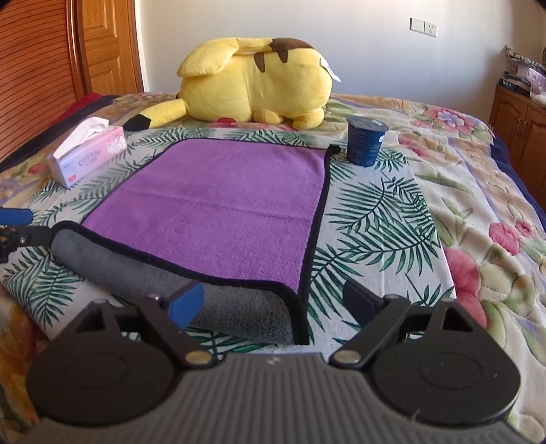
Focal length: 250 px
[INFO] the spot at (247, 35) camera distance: 125.2 cm
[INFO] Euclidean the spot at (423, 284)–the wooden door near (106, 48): 192.7 cm
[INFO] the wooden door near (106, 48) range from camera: 106.8 cm
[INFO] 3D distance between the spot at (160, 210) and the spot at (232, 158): 14.6 cm
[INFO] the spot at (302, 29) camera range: 116.6 cm
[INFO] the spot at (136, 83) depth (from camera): 147.2 cm
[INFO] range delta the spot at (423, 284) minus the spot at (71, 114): -40.6 cm
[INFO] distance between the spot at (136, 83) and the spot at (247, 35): 89.6 cm
